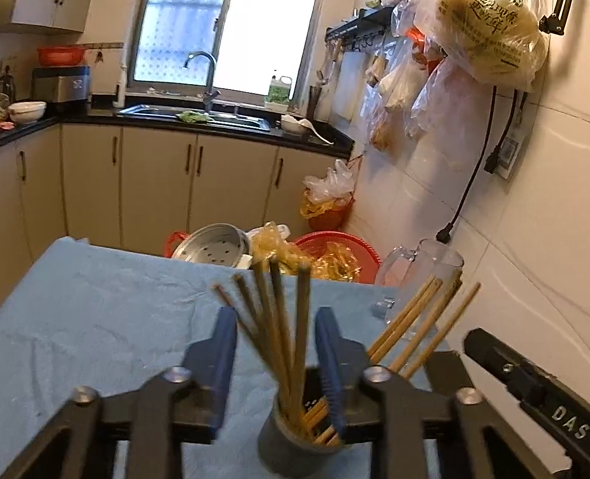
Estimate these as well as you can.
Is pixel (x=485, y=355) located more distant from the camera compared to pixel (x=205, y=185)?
no
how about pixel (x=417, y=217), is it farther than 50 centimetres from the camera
yes
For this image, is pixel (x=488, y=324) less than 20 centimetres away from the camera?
no
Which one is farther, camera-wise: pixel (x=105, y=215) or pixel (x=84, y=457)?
pixel (x=105, y=215)
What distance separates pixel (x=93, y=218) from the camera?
approx. 138.4 centimetres
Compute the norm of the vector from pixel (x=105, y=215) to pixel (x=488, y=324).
approx. 163.7 centimetres
